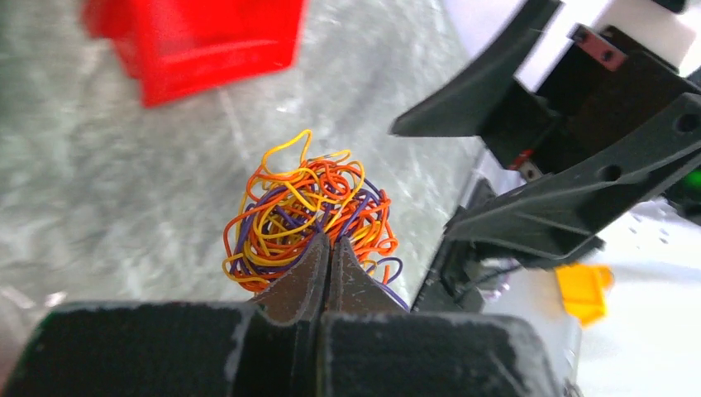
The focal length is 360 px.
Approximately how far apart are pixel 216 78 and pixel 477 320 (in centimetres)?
24.2

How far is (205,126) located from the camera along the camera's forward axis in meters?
0.258

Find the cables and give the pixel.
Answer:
(304, 211)

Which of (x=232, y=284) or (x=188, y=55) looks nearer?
(x=188, y=55)

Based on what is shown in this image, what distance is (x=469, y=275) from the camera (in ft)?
1.566

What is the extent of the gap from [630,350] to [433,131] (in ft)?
4.548

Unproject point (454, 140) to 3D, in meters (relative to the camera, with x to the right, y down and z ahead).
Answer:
(0.151, -0.088, 0.515)

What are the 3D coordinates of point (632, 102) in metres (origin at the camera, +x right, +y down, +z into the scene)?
(0.146, -0.050, 0.182)

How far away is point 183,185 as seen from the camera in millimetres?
242

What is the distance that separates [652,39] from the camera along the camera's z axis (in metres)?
0.186

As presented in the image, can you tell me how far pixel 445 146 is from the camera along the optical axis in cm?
49.8

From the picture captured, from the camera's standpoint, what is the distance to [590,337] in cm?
124.8

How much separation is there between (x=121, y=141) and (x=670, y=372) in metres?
1.593

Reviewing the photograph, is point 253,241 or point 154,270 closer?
point 253,241

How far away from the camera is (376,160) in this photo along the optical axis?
388 mm

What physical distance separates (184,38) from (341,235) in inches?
7.96

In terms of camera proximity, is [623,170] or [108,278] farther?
[108,278]

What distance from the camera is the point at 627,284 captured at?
107.2 centimetres
